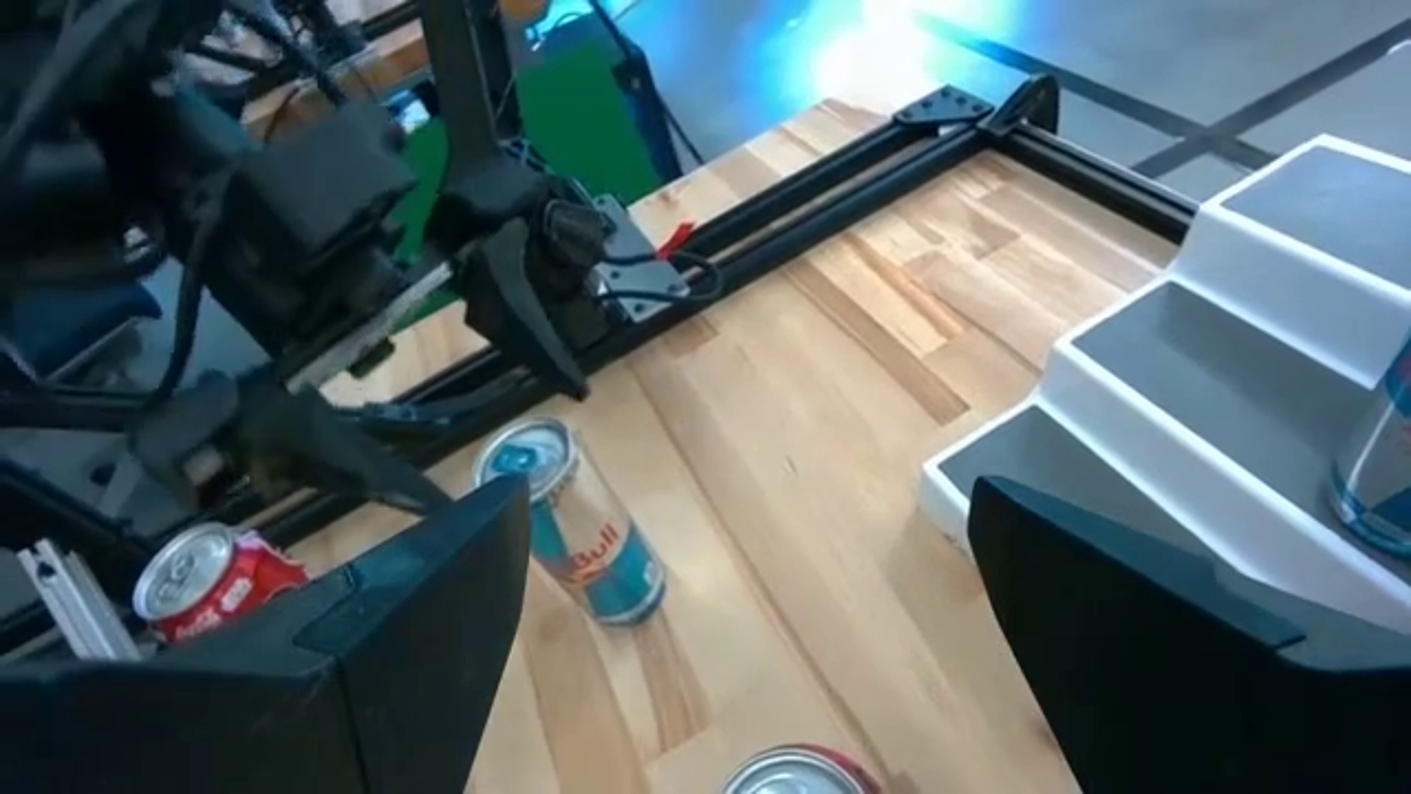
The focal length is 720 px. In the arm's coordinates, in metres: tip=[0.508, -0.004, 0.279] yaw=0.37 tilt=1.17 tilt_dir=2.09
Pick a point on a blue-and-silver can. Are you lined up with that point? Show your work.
Blue-and-silver can: at (1370, 488)
Spot straight below the gripper: below the image
Error right in the image ≈ 0.171 m
Error up in the image ≈ 0.087 m
Image right, in the arm's axes = (cos(yaw), sin(yaw)) = (cos(0.37), sin(0.37)) = (0.932, 0.362)
Image up, in the arm's axes = (-sin(yaw), cos(yaw)) = (-0.362, 0.932)
Move = error right · image right + error up · image up = 0.171 · (0.932, 0.362) + 0.087 · (-0.362, 0.932) = (0.128, 0.143) m
Goal = tip + move = (0.508, -0.004) + (0.128, 0.143) = (0.636, 0.139) m
Length of the move = √(0.128² + 0.143²) = 0.192 m
Lined up (within 0.02 m)? 0.192 ≥ 0.02, so no
